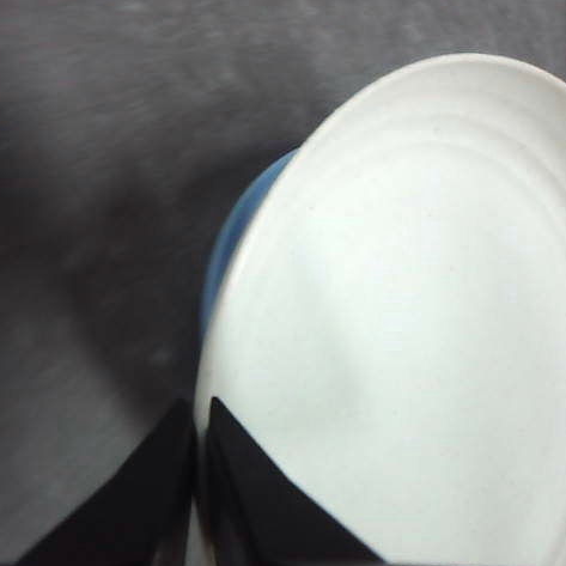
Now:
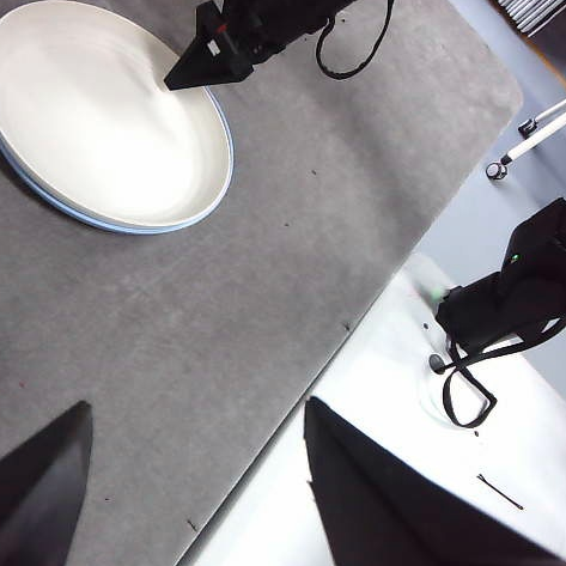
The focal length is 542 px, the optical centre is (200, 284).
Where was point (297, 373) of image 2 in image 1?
out of view
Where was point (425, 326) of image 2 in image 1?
out of view
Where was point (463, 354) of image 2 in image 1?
out of view
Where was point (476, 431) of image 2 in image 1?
out of view
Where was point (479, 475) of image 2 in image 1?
out of view
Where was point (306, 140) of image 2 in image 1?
out of view
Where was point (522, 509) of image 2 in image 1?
out of view
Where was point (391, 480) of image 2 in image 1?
on the gripper
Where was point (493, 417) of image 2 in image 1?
out of view
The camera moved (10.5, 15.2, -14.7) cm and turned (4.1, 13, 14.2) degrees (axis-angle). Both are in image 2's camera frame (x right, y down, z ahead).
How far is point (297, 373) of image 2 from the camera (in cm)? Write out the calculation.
Match in image 1: out of view, so can't triangulate
Depth by eye ≈ 43.6 cm
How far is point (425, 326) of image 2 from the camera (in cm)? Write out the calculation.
Match in image 1: out of view, so can't triangulate
Depth by eye ≈ 52.7 cm
